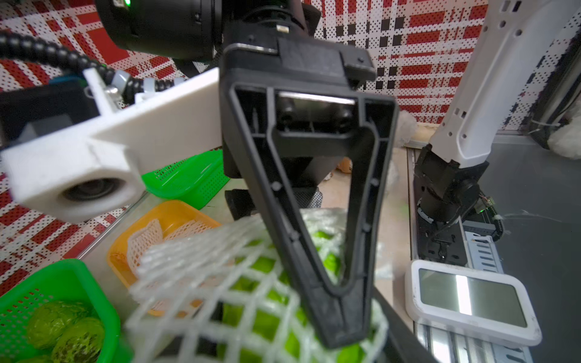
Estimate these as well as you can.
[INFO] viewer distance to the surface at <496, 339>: 25.2 centimetres
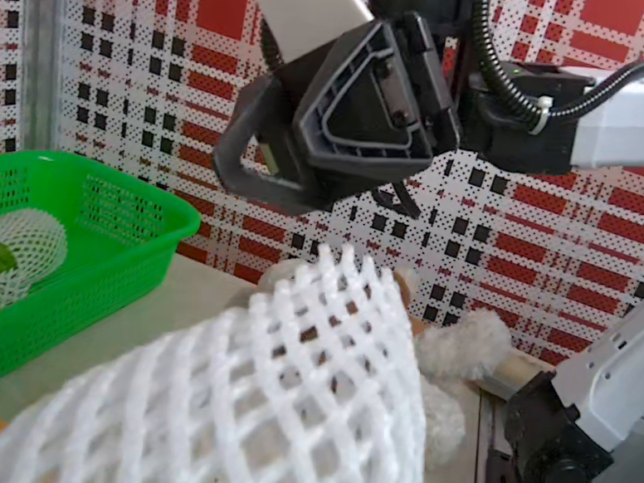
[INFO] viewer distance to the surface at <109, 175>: 78.8 centimetres
